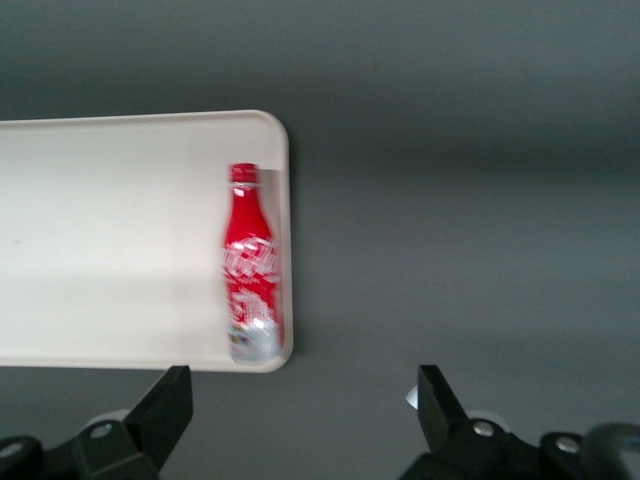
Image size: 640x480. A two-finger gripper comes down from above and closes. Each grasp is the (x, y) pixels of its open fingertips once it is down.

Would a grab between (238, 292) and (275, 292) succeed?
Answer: No

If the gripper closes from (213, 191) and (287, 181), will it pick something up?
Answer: No

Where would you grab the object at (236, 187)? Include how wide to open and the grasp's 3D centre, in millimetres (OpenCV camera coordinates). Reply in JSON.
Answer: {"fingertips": [[219, 266], [289, 262]], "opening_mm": 72, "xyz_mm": [-71, 25, 389]}

